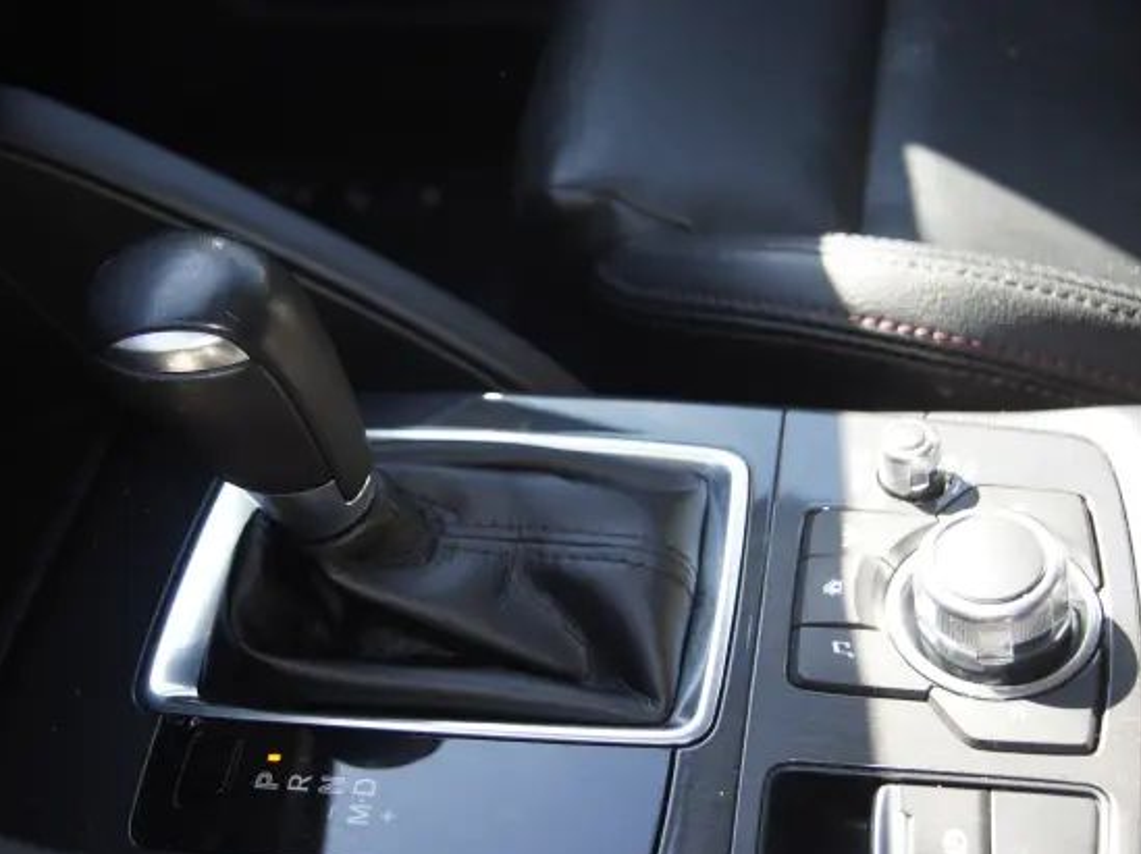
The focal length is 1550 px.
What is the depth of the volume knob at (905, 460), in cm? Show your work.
Edge pixels: (909, 419), (909, 500)
Actual size ≈ 2.6 cm
Size in pixels = 500 - 419 = 81 px
Depth = focal length · actual size / size in pixels = 1550 · 2.6 / 81 = 49.8 cm
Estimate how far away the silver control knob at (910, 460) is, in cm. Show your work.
Edge pixels: (910, 419), (910, 500)
Actual size ≈ 2.6 cm
Size in pixels = 500 - 419 = 81 px
Depth = focal length · actual size / size in pixels = 1550 · 2.6 / 81 = 49.8 cm
